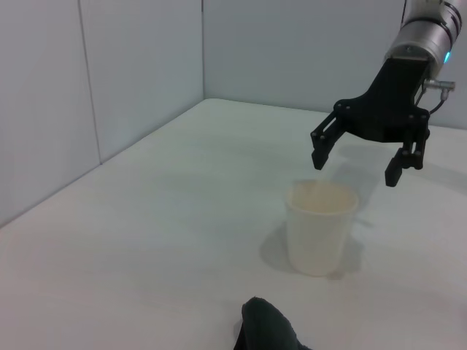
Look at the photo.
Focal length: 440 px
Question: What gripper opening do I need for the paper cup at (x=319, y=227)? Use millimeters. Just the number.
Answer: 64

